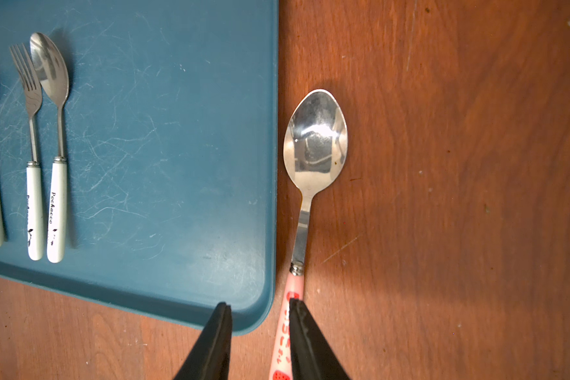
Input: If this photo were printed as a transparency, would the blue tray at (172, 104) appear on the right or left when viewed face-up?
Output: left
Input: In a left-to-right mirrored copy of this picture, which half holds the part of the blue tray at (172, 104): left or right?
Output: right
